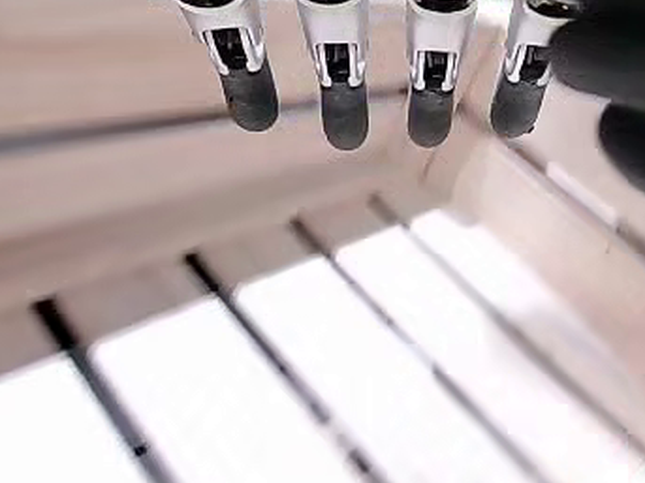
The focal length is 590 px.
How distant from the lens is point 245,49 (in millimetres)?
146

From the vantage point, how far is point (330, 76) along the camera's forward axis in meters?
0.156

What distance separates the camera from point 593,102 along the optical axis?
429mm

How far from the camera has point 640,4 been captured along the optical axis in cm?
5.8

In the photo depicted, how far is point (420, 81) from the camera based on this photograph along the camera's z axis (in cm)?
15.9

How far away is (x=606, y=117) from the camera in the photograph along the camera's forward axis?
0.073 meters
